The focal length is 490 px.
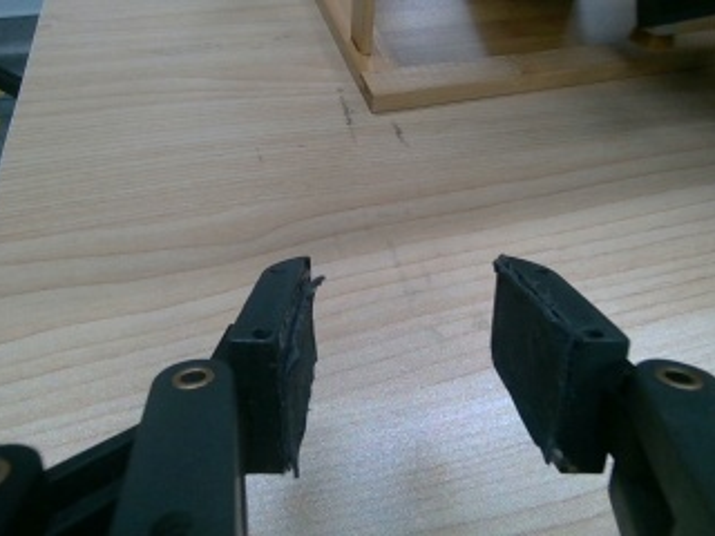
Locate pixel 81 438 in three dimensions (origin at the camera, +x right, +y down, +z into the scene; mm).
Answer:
(-76, 47, 133)

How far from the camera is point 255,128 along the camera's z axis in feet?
0.71

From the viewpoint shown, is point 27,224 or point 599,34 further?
point 599,34

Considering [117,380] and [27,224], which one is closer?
[117,380]

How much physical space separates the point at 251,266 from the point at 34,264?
7.6 cm

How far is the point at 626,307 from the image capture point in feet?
0.55

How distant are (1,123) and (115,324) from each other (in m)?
1.25

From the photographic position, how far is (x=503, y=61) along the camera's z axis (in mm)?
243

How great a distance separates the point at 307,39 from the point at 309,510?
9.22 inches

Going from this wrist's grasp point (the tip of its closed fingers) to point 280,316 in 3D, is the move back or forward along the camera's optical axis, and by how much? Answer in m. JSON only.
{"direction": "back", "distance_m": 0.032}

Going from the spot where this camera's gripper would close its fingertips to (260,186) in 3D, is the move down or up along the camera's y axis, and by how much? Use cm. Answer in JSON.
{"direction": "up", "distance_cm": 3.5}

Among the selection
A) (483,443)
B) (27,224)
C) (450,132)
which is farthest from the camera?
(450,132)

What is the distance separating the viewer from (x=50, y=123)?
0.697 feet

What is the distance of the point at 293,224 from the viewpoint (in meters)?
0.18

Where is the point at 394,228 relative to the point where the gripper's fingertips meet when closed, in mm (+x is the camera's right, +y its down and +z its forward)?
(5, -17, 74)

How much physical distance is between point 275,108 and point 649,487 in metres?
0.21

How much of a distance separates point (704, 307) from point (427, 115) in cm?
13.7

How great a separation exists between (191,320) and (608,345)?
126 mm

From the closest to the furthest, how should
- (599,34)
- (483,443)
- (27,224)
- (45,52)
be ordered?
(483,443) → (27,224) → (45,52) → (599,34)

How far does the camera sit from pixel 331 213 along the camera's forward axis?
18.9 centimetres

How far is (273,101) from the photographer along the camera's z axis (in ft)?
0.75

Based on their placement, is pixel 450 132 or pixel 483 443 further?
pixel 450 132

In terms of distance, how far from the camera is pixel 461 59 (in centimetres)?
24.8

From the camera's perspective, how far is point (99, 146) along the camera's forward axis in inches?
8.09

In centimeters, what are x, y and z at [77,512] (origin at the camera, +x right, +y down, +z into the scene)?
(-3.5, 3.1, 6.0)

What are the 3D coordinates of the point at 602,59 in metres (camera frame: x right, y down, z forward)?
(0.127, -0.108, 0.251)

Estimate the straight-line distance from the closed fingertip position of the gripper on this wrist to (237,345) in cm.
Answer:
4.8
